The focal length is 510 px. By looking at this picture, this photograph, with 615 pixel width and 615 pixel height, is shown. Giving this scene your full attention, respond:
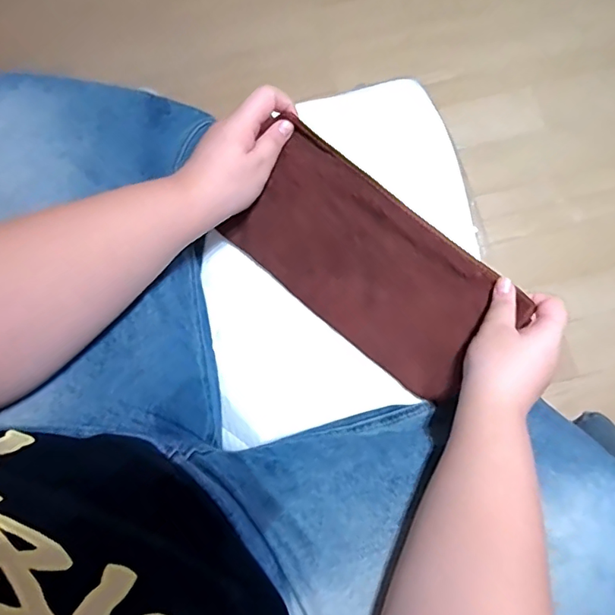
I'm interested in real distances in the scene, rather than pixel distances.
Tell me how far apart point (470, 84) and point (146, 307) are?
3.192 feet

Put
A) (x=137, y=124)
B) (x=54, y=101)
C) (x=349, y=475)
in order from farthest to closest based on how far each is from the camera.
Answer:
1. (x=137, y=124)
2. (x=54, y=101)
3. (x=349, y=475)

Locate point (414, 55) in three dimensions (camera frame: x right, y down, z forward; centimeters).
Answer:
(23.6, -55.4, 111.5)

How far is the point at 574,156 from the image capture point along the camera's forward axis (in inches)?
43.05

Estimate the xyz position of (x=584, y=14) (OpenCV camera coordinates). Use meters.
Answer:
(0.630, -0.668, 1.157)

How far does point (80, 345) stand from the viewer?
393mm

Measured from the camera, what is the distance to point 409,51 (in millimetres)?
1117

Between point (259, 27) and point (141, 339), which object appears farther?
point (259, 27)

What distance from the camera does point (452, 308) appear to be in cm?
49.6

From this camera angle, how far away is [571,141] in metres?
1.104

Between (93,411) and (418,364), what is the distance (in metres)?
0.297

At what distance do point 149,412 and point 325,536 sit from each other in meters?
0.178

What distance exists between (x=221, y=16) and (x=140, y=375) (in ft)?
3.238

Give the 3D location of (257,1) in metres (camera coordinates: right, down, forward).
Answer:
(-0.112, -0.682, 1.131)

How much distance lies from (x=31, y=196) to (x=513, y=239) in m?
0.905

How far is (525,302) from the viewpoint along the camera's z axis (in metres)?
0.477

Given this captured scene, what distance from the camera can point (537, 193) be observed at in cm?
107.6

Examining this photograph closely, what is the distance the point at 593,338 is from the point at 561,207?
10.93 inches

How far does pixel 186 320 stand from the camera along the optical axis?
486mm

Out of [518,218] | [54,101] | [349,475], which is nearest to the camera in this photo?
[349,475]

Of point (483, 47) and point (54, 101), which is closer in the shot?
point (54, 101)

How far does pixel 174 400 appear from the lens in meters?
0.450

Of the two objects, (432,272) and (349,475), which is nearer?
(349,475)
